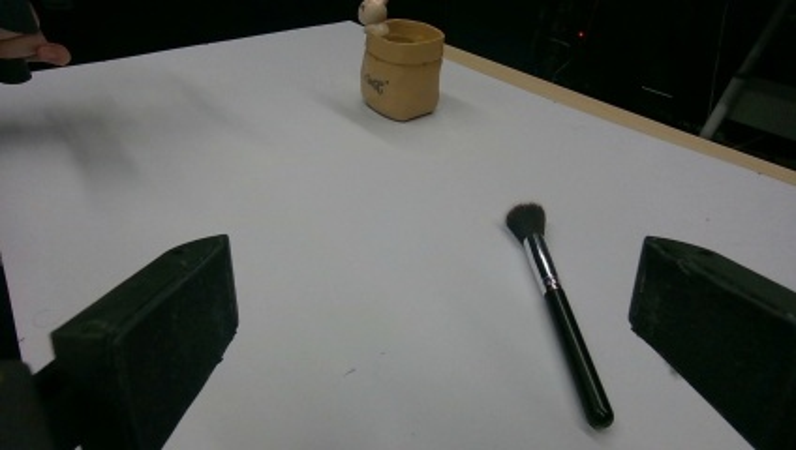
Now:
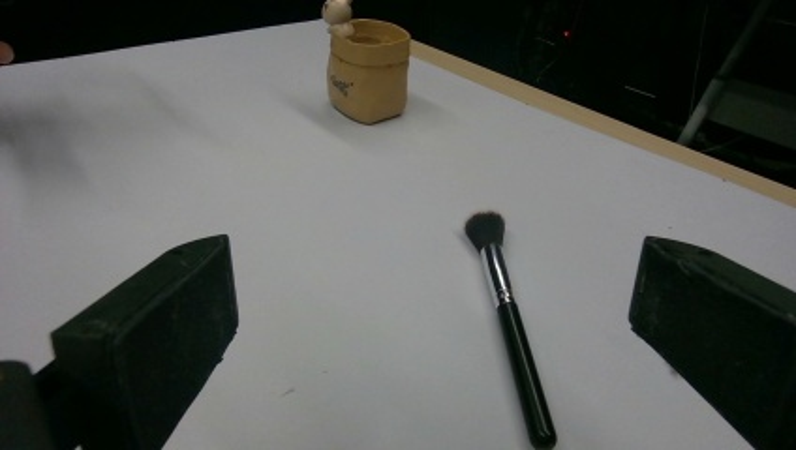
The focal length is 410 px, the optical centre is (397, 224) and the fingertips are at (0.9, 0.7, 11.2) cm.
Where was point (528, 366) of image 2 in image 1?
[580, 349]
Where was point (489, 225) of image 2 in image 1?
[530, 216]
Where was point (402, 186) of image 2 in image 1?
[440, 180]
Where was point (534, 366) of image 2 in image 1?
[586, 349]
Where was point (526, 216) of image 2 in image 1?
[564, 206]
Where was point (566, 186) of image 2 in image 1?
[601, 179]
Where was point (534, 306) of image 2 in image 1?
[579, 293]
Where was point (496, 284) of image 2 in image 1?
[542, 272]
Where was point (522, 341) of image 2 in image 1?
[572, 325]
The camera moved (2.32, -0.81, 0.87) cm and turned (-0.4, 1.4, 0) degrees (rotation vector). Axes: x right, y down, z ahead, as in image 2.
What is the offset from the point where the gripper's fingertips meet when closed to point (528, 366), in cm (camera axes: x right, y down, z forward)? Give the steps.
In image 1: (580, 349)
Lens distortion: small
With the camera's turn undone = (580, 349) rotated by (0.4, -1.4, 0) degrees = (568, 345)
Shift in x = 568 - 528 = 40 px
Pixels from centre = 568 - 397 = 171 px
Depth = (focal length * move right - pixels from centre * move ahead) / shift = (410 * 2.32 - 171 * 0.87) / 40 = (951.2 - 148.77) / 40 = 802.43 / 40 = 20.1 cm
Right of the camera = (x - centre x) * depth / focal length = (528 - 397) * 20.1 / 410 = 6.4 cm
Down from the camera = (y - centre y) * depth / focal length = (366 - 224) * 20.1 / 410 = 7.0 cm
From the fingertips = (right, down, depth) - fingertips = (6.4, 7.0, 20.1) - (0.9, 0.7, 11.2) = (5.5, 6.3, 8.9) cm
If I closed now, would that point be between the fingertips? no
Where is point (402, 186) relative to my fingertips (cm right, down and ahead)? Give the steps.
In image 1: (440, 180)
Lens distortion: small
With the camera's turn undone = (440, 180) rotated by (0.4, -1.4, 0) degrees = (430, 177)
Shift in x = 430 - 402 = 28 px
Pixels from centre = 430 - 397 = 33 px
Depth = (focal length * move right - pixels from centre * move ahead) / shift = (410 * 2.32 - 33 * 0.87) / 28 = (951.2 - 28.71) / 28 = 922.49 / 28 = 32.9 cm
Right of the camera = (x - centre x) * depth / focal length = (402 - 397) * 32.9 / 410 = 0.4 cm
Down from the camera = (y - centre y) * depth / focal length = (186 - 224) * 32.9 / 410 = -3.0 cm
From the fingertips = (right, down, depth) - fingertips = (0.4, -3.0, 32.9) - (0.9, 0.7, 11.2) = (-0.5, -3.7, 21.7) cm
If I closed now, would that point be between the fingertips? no
